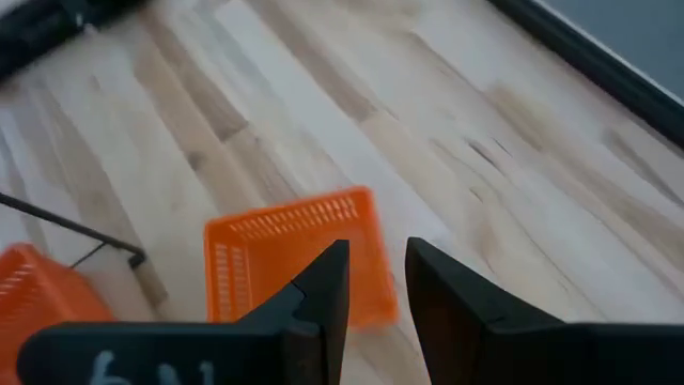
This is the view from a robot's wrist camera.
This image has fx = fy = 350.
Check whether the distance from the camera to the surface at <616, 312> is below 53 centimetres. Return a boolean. True
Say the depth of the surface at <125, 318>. 34 centimetres
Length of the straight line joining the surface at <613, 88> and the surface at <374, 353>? 36 centimetres
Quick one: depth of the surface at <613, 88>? 36 centimetres
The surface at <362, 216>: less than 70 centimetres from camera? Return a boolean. True
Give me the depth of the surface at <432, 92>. 40 centimetres
